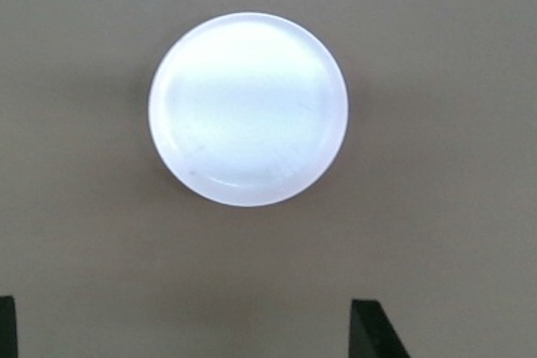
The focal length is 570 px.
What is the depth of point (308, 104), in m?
0.536
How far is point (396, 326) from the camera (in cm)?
58.9
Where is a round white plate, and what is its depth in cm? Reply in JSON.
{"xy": [247, 103], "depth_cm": 53.6}
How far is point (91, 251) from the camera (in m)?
0.572
